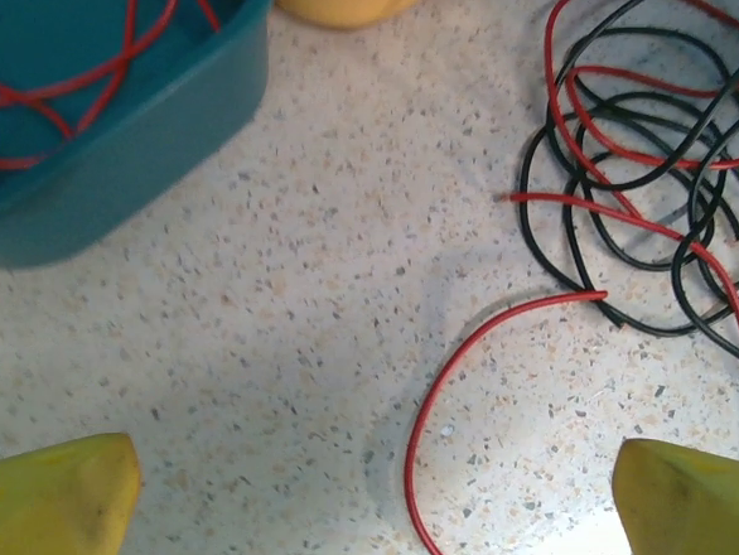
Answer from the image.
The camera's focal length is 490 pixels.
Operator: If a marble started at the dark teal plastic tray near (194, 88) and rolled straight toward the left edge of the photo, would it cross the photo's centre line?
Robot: no
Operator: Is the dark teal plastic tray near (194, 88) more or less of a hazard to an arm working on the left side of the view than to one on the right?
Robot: more
